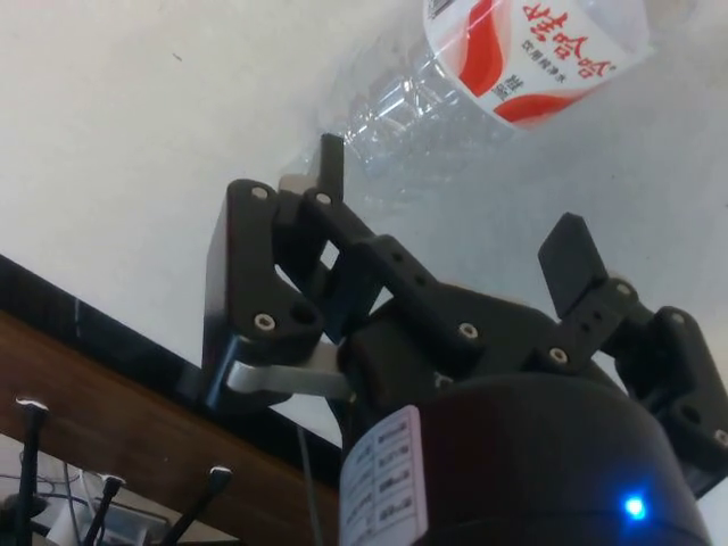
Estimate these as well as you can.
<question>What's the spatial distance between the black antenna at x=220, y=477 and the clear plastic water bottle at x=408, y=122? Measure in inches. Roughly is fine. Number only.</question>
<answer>31</answer>
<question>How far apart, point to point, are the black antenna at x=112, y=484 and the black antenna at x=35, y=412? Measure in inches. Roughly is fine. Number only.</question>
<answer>10</answer>
